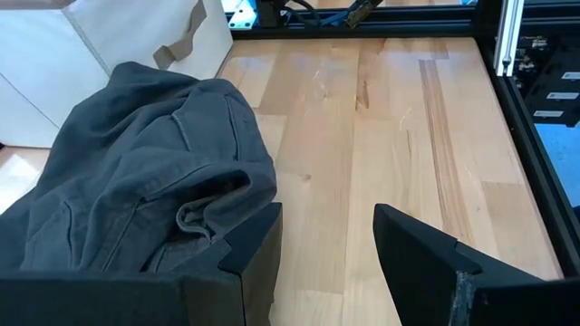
what is distance of the spot at (67, 35) to the camera
Answer in a sentence.

It's 0.255 meters away.

If I'm looking through this camera, how far away is the spot at (55, 255)? Tell me briefly.

0.202 meters or so.

Length of the straight line joining the spot at (257, 24) and the spot at (55, 255)? Tell me briefly.

About 0.501 meters.

